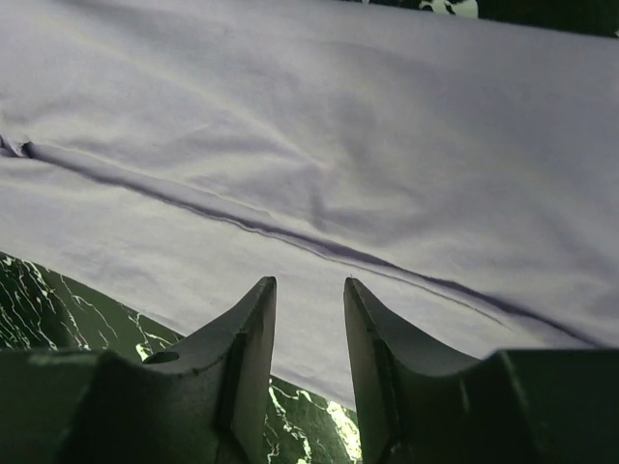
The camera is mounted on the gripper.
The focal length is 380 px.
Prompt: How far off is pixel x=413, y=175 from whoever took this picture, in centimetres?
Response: approximately 17.6 centimetres

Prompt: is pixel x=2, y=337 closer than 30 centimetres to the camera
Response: no

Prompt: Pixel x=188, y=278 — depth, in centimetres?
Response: approximately 26.7 centimetres

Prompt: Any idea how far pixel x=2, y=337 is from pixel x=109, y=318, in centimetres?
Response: approximately 24.5 centimetres

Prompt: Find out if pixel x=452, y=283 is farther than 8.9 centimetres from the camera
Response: yes

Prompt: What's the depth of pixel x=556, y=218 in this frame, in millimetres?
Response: approximately 158 millimetres

